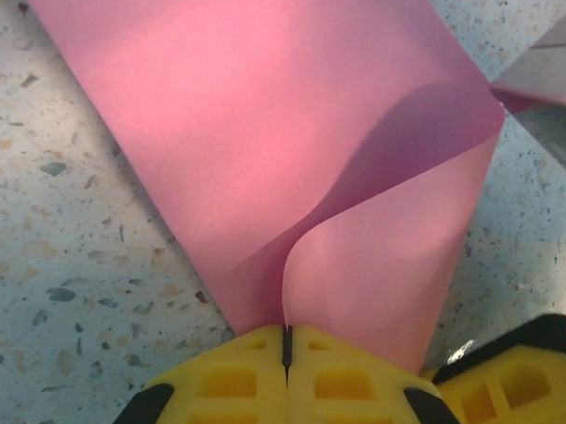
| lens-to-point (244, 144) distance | 8.6 centimeters |
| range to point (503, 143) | 12.1 centimeters |
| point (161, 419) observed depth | 5.3 centimeters |
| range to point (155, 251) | 8.3 centimeters |
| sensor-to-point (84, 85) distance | 7.4 centimeters |
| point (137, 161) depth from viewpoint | 7.9 centimeters |
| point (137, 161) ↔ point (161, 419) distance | 5.1 centimeters |
